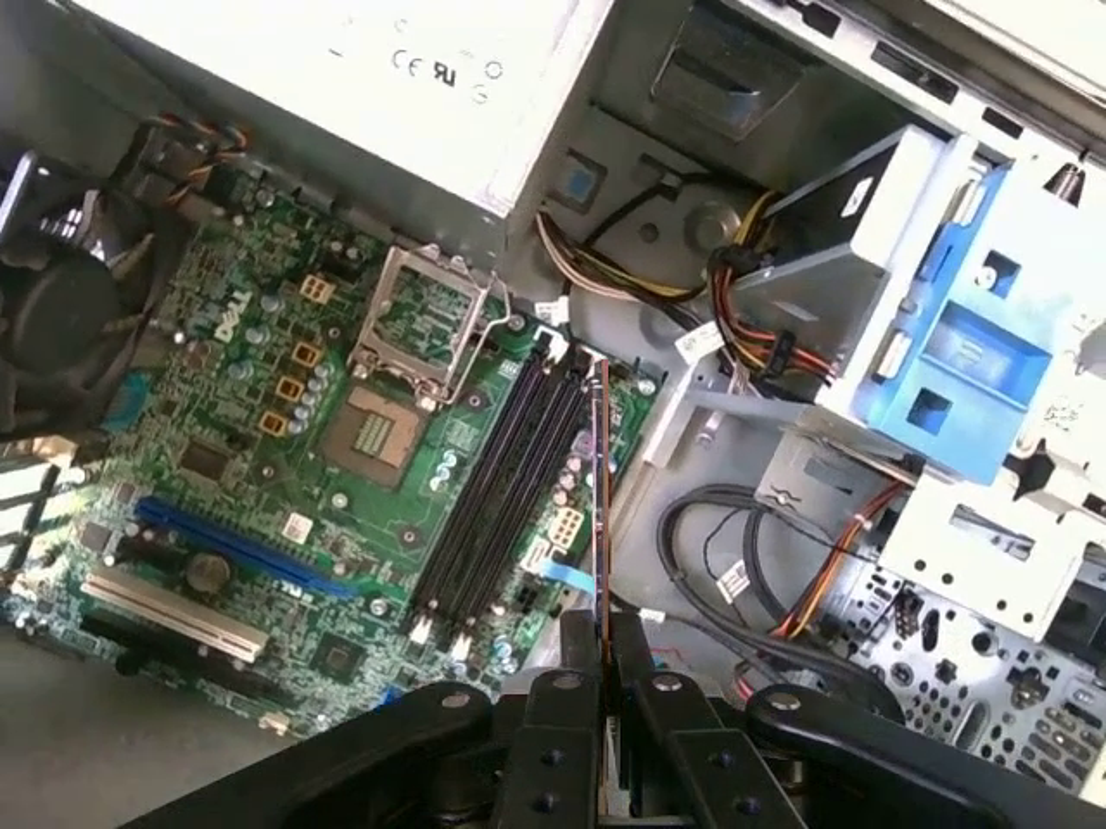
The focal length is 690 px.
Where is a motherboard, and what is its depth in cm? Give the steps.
Location: (324, 513)
Edges: (240, 712), (441, 257)
Size in pixels = √((441 - 240)² + (712 - 257)²) = 497 px
Physical size ≈ 24.6 cm
Distance from the camera = focal length · physical size / size in pixels = 690 · 24.6 / 497 = 34.2 cm
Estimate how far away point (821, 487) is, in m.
0.309
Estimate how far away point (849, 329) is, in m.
0.272
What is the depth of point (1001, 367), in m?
0.200
